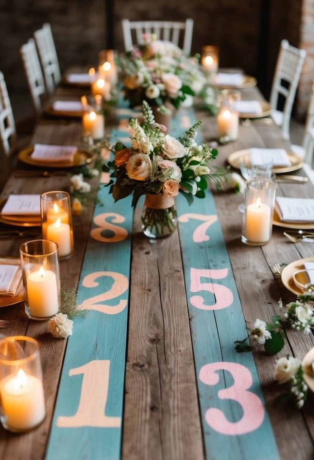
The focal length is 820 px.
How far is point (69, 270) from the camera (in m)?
2.363
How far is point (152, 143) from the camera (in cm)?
236.7
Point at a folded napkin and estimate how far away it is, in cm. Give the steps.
Position in the image: (53, 153)
Opposite edges: (32, 153), (75, 153)
Span in pixels = 75 - 32 = 43 px
Physical span: about 16.2 cm
Depth = focal length * physical span / span in pixels = 820 * 16.2 / 43 = 308.9 cm
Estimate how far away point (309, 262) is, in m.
2.338
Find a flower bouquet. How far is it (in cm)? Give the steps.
Position in the image: (160, 171)
Opposite edges: (144, 100), (163, 236)
Span in pixels = sqrt((163 - 144)^2 + (236 - 100)^2) = 137 px
Physical span: about 39.8 cm
Depth = focal length * physical span / span in pixels = 820 * 39.8 / 137 = 238.2 cm
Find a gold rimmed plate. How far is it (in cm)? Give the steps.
Position in the image: (76, 161)
Opposite edges: (18, 158), (93, 159)
Span in pixels = sqrt((93 - 18)^2 + (159 - 158)^2) = 75 px
Physical span: about 27.6 cm
Depth = focal length * physical span / span in pixels = 820 * 27.6 / 75 = 301.8 cm
